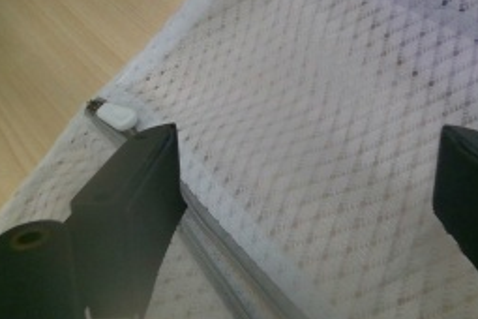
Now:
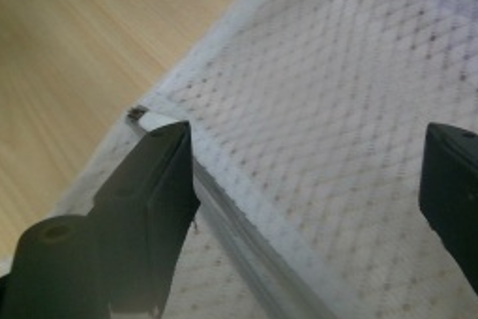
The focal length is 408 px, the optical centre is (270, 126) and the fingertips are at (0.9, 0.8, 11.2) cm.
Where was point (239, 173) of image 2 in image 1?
[202, 168]
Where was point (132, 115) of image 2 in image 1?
[91, 107]
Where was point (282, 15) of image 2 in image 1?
[235, 8]
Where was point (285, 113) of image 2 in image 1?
[239, 102]
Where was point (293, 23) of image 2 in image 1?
[246, 15]
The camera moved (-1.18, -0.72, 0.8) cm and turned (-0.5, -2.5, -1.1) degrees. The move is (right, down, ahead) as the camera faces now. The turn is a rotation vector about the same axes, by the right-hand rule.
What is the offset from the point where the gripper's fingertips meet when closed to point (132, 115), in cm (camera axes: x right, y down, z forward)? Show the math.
In image 1: (91, 107)
Lens distortion: small
Corrected for the turn = (91, 107) rotated by (0.5, 2.5, 1.1) degrees = (112, 101)
Parallax in x = 112 − 132 = -20 px
Pixels from centre = 112 − 270 = -158 px
Depth = (focal length × move right − pixels from centre × move ahead) ÷ parallax = (408 × (-1.18) − (-158) × 0.8) ÷ (-20) = (-481.44 − (-126.4)) ÷ (-20) = -355.04 ÷ (-20) = 17.8 cm
Right of the camera = (x − centre x) × depth ÷ focal length = (132 − 270) × 17.8 ÷ 408 = -6.0 cm
Down from the camera = (y − centre y) × depth ÷ focal length = (115 − 126) × 17.8 ÷ 408 = -0.5 cm
Offset = (right, down, depth) − fingertips = (-6.0, -0.5, 17.8) − (0.9, 0.8, 11.2) = (-6.9, -1.3, 6.6) cm
Between the fingers? no
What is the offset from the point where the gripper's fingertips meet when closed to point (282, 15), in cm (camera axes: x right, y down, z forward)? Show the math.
In image 1: (235, 8)
Lens distortion: small
Corrected for the turn = (235, 8) rotated by (0.5, 2.5, 1.1) degrees = (255, 4)
Parallax in x = 255 − 282 = -27 px
Pixels from centre = 255 − 270 = -15 px
Depth = (focal length × move right − pixels from centre × move ahead) ÷ parallax = (408 × (-1.18) − (-15) × 0.8) ÷ (-27) = (-481.44 − (-12)) ÷ (-27) = -469.44 ÷ (-27) = 17.4 cm
Right of the camera = (x − centre x) × depth ÷ focal length = (282 − 270) × 17.4 ÷ 408 = 0.5 cm
Down from the camera = (y − centre y) × depth ÷ focal length = (15 − 126) × 17.4 ÷ 408 = -4.7 cm
Offset = (right, down, depth) − fingertips = (0.5, -4.7, 17.4) − (0.9, 0.8, 11.2) = (-0.4, -5.5, 6.2) cm
Between the fingers? no
